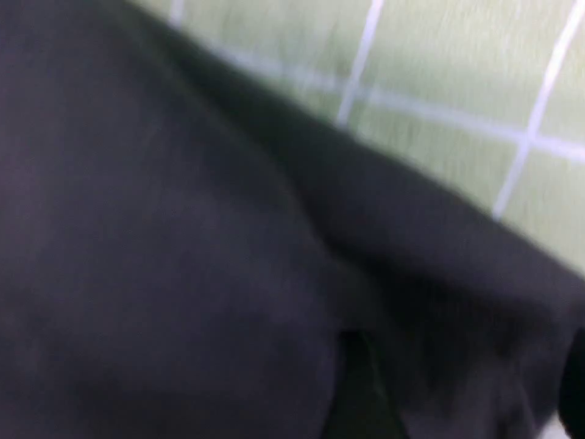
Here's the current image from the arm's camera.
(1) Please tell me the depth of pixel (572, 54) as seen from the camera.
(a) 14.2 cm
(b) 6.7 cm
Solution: a
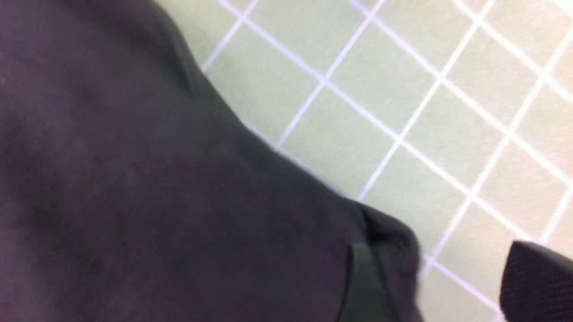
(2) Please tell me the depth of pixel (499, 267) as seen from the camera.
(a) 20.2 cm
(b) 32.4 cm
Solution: a
